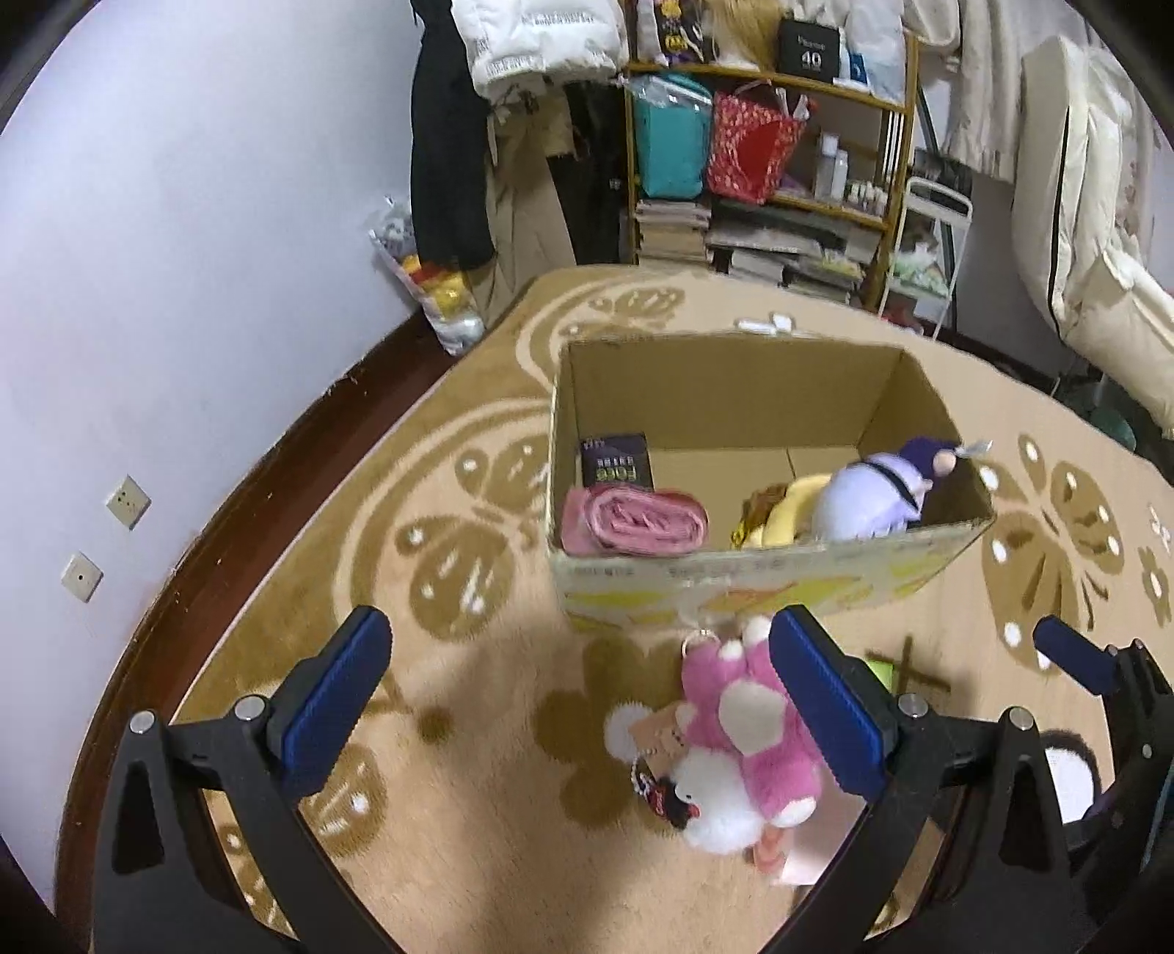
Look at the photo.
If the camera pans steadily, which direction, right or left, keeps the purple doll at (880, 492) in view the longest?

Right

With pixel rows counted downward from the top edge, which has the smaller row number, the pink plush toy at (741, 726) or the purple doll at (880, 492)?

The purple doll

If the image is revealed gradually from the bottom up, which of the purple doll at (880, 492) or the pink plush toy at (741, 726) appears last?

The purple doll

